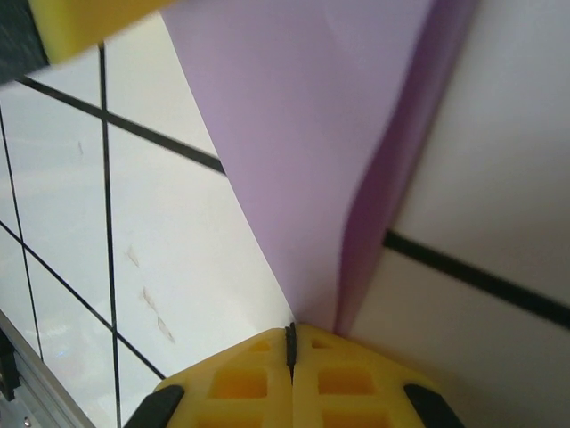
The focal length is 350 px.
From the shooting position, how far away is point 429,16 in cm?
5.7

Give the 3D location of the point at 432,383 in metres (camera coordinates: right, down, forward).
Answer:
(0.030, 0.034, 0.071)

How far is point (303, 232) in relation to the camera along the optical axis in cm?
8.1

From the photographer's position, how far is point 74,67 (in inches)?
4.93

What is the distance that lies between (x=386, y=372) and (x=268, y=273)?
0.039 m

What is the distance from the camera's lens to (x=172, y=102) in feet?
0.326

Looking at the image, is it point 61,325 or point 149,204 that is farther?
point 61,325

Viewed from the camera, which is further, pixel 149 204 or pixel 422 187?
pixel 149 204

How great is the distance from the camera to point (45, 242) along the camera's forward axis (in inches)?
7.39

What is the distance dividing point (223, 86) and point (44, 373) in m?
0.284

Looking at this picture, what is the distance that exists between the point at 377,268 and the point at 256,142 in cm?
3.9

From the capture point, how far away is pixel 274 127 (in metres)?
0.079

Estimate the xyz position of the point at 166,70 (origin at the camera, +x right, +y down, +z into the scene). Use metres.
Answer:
(-0.033, -0.041, 0.098)

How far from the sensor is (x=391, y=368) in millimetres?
68

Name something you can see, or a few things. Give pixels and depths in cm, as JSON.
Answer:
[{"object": "paper", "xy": [303, 134], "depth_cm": 7.5}]

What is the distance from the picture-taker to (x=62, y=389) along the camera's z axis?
0.795 ft

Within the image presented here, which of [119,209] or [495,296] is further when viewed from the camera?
[119,209]

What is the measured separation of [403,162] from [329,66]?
24 mm
